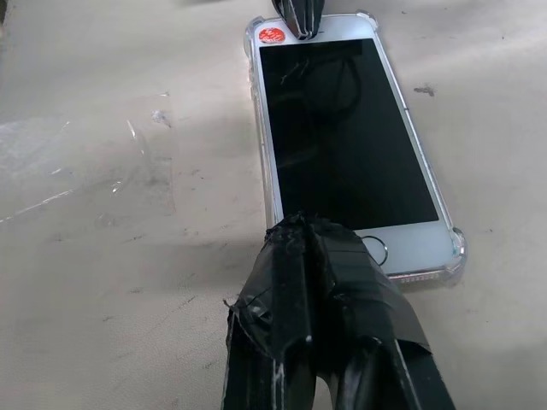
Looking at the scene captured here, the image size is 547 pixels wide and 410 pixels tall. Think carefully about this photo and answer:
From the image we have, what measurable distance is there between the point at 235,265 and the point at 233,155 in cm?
3.9

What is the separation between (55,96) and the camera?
12.6 cm

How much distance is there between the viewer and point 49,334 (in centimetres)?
9.1

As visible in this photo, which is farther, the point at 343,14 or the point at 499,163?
the point at 343,14

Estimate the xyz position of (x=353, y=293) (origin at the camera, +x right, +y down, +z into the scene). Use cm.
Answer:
(1.5, 1.6, 6.2)

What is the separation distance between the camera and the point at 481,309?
0.094 metres

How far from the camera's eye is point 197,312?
3.67 inches

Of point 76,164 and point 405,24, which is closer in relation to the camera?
point 76,164

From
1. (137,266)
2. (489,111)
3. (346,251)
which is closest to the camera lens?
(346,251)

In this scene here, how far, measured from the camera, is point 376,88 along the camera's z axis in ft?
0.416

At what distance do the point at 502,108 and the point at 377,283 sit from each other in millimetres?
101

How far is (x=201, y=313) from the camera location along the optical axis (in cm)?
9.3

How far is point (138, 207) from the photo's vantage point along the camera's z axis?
10.7 centimetres

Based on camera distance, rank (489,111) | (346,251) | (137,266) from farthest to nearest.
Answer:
(489,111)
(137,266)
(346,251)

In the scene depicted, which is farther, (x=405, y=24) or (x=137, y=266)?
(x=405, y=24)

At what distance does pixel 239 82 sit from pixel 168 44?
36 mm

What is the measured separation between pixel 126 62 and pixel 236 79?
0.148 feet

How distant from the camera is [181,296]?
95 millimetres

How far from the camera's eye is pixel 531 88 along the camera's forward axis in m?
0.128

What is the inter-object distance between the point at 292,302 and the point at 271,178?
0.055 metres

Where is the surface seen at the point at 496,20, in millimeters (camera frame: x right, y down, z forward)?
(98, -80, 144)

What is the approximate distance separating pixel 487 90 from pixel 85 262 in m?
0.154

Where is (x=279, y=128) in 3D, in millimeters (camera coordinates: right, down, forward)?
(3, -26, 116)
